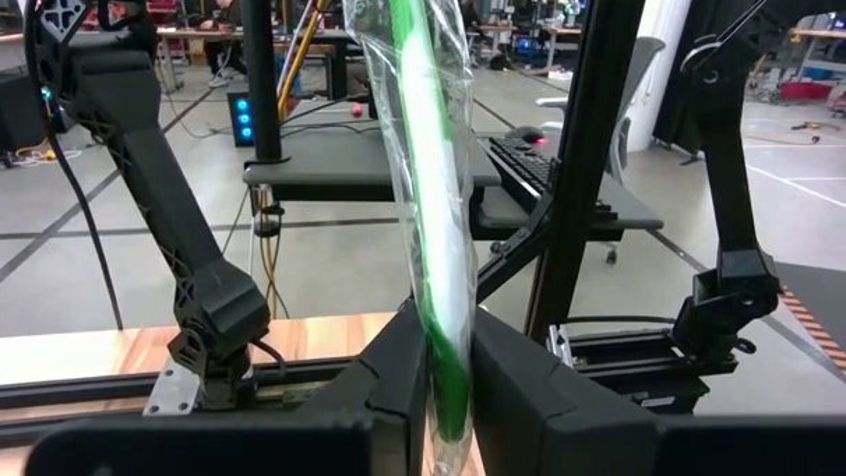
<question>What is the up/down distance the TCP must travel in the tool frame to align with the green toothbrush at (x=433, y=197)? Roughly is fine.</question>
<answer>A correction of 3 centimetres up.</answer>
